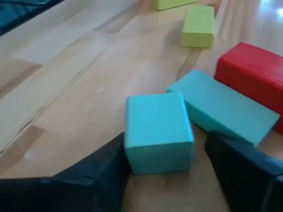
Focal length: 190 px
Q: Quick question, how long is the teal bar near (223, 115) (centimeters)? Number only.
A: 5.2
Q: The teal bar near (223, 115) — depth (centimeters)? Number only.
A: 9.6
Q: Compute the depth of the teal cube near (158, 135) in camera coordinates. Answer in centimeters. Number only.
A: 7.8
